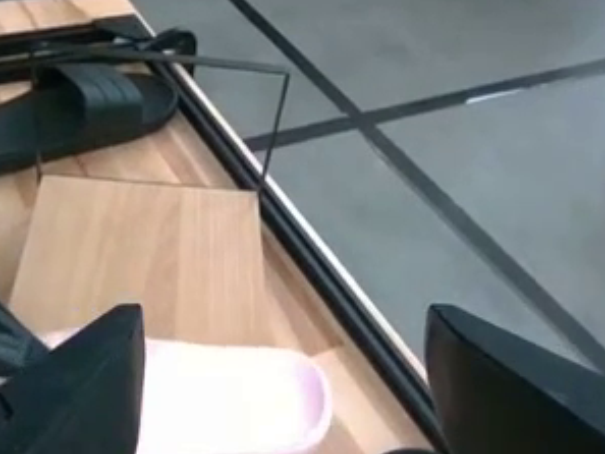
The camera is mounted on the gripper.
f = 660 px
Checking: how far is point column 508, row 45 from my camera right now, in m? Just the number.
3.047
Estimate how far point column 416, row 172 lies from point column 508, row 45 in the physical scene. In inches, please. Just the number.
45.4
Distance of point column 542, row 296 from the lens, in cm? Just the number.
195.3
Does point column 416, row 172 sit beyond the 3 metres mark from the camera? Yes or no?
No
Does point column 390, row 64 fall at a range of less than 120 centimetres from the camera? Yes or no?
No
